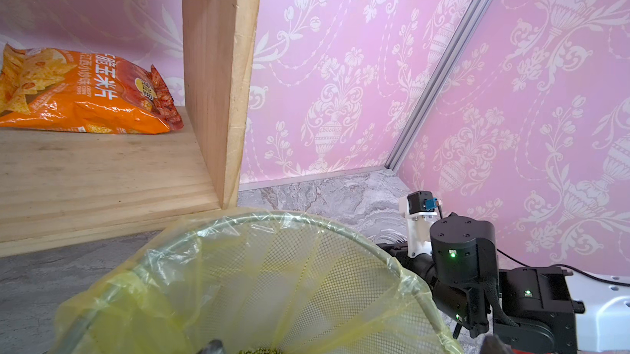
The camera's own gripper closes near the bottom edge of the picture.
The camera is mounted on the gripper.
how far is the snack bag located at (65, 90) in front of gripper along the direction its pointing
203 mm

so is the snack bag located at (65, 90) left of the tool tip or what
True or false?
true

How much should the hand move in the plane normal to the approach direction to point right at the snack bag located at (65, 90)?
275 mm left and 66 mm up

